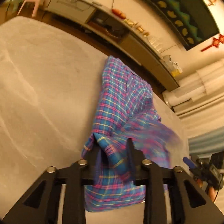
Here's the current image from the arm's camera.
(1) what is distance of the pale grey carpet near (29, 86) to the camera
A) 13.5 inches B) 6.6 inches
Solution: B) 6.6 inches
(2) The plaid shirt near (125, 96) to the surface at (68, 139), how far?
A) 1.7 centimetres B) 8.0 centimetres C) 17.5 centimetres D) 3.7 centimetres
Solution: C) 17.5 centimetres
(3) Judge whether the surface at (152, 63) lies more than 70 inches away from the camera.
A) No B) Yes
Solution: A) No
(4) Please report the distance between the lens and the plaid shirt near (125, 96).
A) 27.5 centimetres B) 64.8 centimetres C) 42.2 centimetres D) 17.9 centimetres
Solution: A) 27.5 centimetres
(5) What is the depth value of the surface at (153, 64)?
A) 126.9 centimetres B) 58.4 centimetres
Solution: A) 126.9 centimetres
